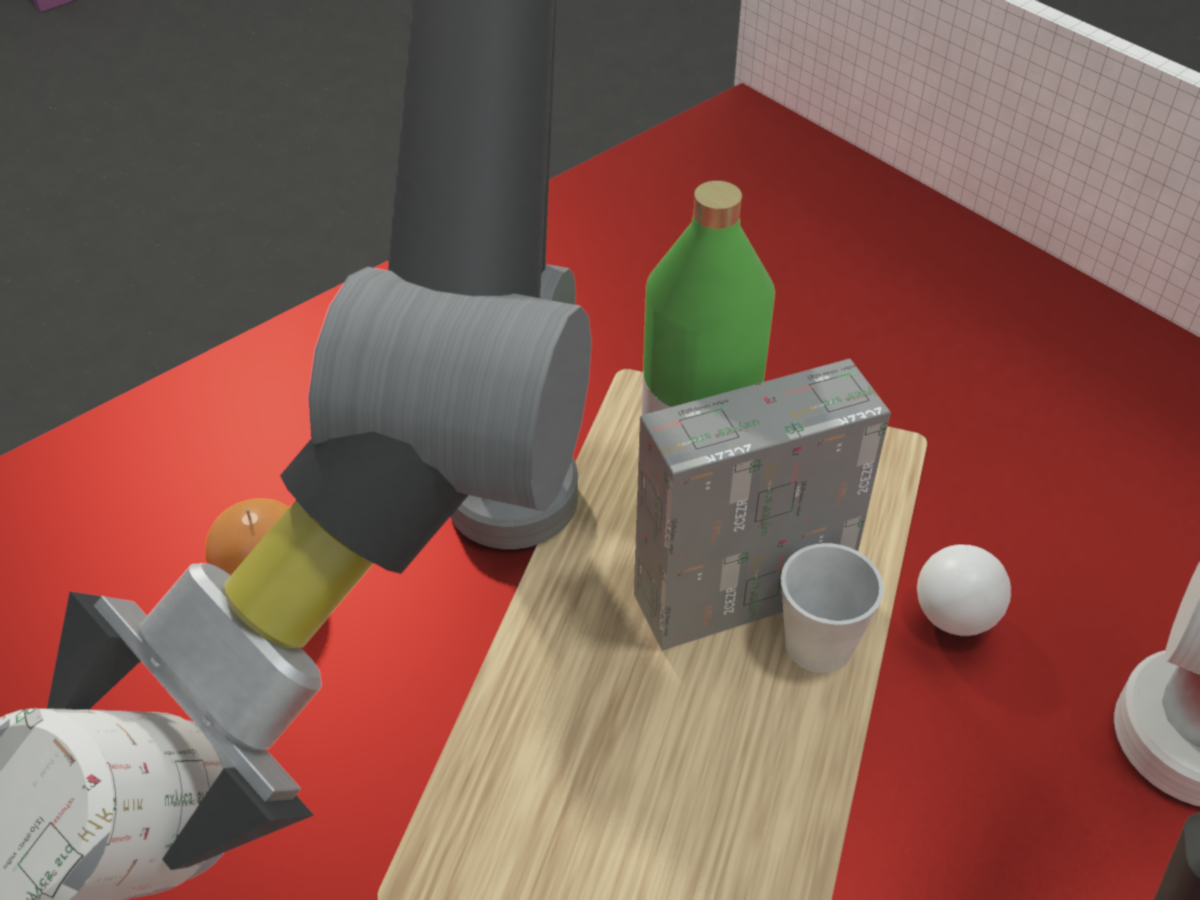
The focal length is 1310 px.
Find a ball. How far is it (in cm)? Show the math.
Location: (964, 590)
Edge pixels: (920, 575), (1007, 604)
Size in the image = sqrt((1007 - 920)^2 + (604 - 575)^2) = 92 px
True size ≈ 6.4 cm
Distance from the camera = focal length * true size / size in the image = 1310 * 6.4 / 92 = 91.1 cm
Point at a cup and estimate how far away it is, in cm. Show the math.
Location: (828, 596)
Edge pixels: (829, 544), (838, 669)
Size in the image = sqrt((838 - 829)^2 + (669 - 544)^2) = 125 px
True size ≈ 9.1 cm
Distance from the camera = focal length * true size / size in the image = 1310 * 9.1 / 125 = 95.4 cm
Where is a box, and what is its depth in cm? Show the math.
Location: (749, 495)
Edge pixels: (636, 537), (876, 471)
Size in the image = sqrt((876 - 636)^2 + (537 - 471)^2) = 249 px
True size ≈ 17.4 cm
Distance from the camera = focal length * true size / size in the image = 1310 * 17.4 / 249 = 91.5 cm
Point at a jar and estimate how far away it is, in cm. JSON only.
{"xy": [98, 801], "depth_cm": 47.1}
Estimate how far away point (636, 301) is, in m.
1.247
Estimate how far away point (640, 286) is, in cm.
126.2
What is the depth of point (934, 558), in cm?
96.4
